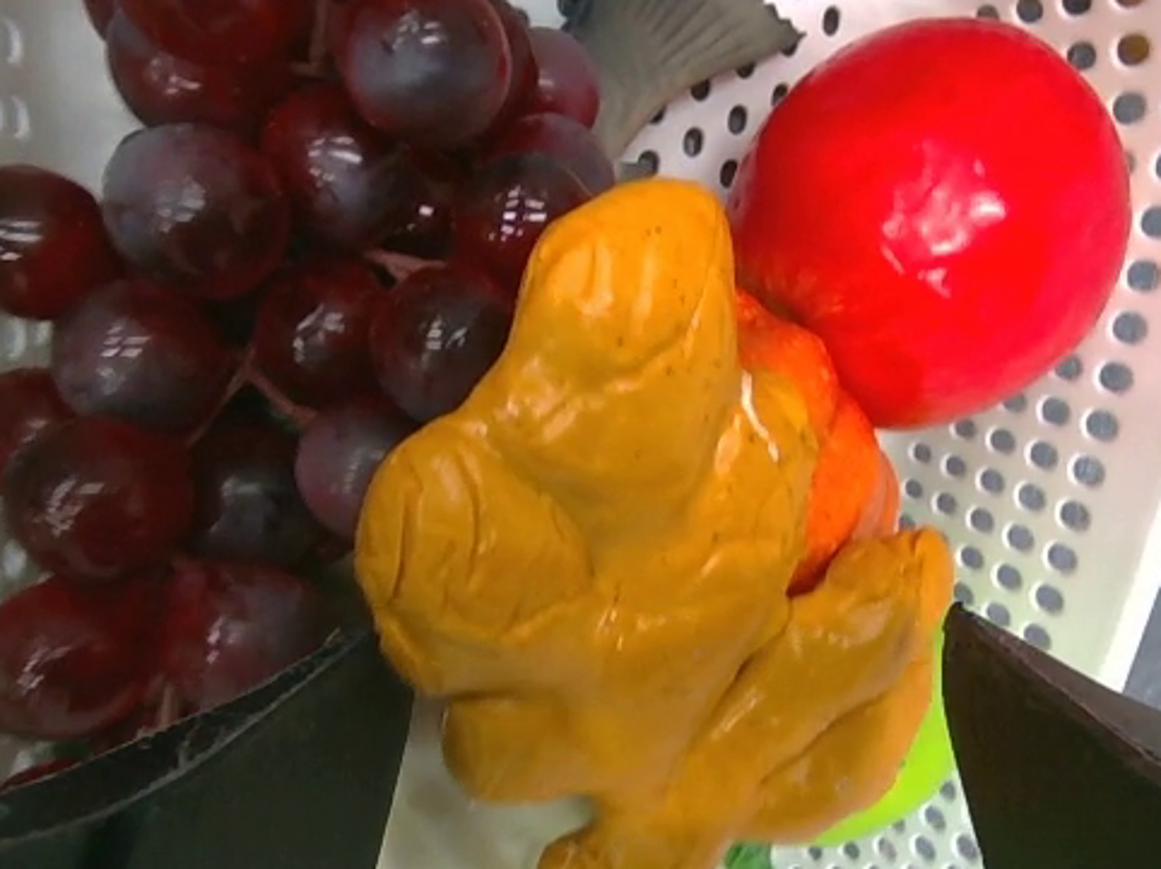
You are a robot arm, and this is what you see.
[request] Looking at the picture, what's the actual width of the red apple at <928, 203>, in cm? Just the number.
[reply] 6.9
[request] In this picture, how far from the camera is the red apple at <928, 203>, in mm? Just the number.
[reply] 168
